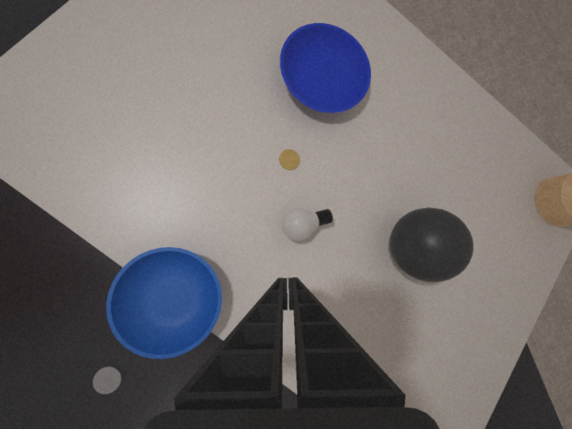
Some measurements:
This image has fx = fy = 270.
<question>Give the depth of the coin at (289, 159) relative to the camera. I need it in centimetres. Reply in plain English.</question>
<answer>Around 26.5 cm.</answer>
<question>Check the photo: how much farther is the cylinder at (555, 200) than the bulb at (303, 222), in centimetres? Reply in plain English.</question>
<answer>Approximately 6.4 cm.</answer>
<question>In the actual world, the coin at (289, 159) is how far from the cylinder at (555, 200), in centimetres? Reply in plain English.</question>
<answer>29.2 cm</answer>
